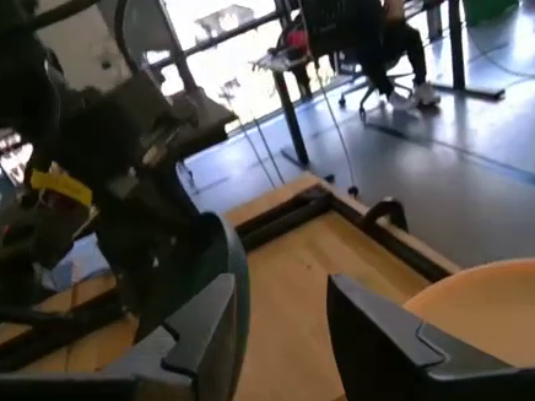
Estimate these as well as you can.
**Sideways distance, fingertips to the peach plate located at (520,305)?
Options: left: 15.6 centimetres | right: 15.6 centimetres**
right: 15.6 centimetres

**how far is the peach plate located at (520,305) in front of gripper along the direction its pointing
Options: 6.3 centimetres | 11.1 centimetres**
11.1 centimetres

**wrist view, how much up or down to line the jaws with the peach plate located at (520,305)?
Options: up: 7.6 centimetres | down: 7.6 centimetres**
down: 7.6 centimetres

